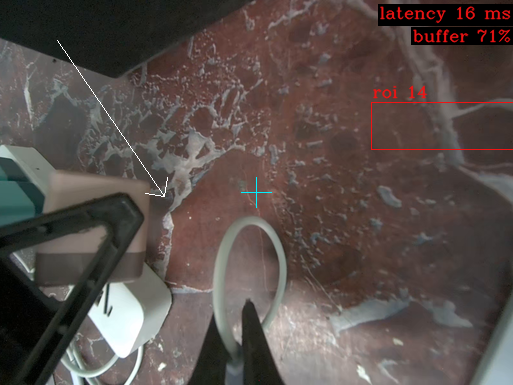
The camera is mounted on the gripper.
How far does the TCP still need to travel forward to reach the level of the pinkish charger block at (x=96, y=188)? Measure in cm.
Roughly 2.1 centimetres.
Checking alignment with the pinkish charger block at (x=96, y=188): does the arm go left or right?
Pretty sure it's left.
